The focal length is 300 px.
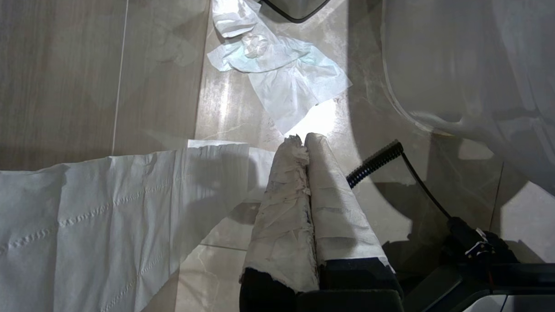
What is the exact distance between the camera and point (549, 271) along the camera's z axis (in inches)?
15.14

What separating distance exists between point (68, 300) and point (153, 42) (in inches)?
13.64

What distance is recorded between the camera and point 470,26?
1.076ft

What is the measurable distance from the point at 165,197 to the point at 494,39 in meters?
0.312

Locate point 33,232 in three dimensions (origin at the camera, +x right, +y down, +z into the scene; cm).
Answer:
(-7.7, 2.4, 9.1)

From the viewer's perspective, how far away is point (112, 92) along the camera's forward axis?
0.311 m

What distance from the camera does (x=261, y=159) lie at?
59.5 centimetres

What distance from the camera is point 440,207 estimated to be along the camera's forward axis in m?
0.619

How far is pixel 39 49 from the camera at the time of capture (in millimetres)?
216

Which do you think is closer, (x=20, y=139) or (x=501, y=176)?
(x=20, y=139)

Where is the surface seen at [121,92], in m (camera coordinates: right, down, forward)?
(-0.174, -0.071, 0.327)

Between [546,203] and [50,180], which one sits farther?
[546,203]

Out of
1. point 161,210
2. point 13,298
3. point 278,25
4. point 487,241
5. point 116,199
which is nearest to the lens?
point 13,298

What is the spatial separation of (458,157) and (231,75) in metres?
0.500

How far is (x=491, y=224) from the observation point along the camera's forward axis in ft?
2.042

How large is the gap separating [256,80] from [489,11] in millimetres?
396

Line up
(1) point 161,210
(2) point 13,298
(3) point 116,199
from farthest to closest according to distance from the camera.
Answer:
(1) point 161,210
(3) point 116,199
(2) point 13,298

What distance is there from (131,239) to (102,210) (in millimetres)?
37

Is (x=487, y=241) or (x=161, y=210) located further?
(x=487, y=241)

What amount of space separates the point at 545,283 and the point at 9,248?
51.7 centimetres

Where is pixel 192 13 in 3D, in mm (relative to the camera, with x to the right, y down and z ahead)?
(-141, -238, 493)

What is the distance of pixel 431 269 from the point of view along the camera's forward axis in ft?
2.069

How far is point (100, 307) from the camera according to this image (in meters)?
0.133
